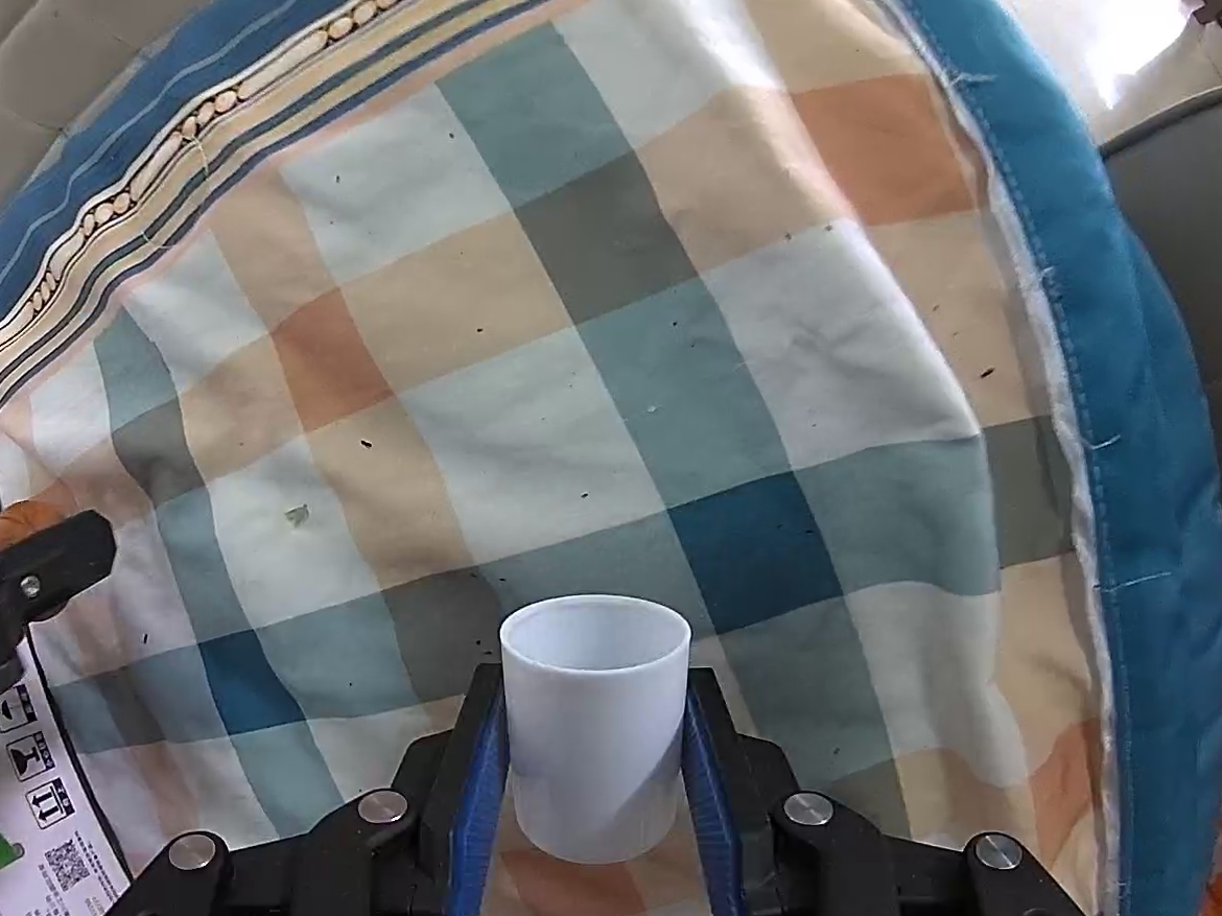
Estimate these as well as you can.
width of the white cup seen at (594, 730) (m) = 0.030
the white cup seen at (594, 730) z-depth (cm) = 9.8
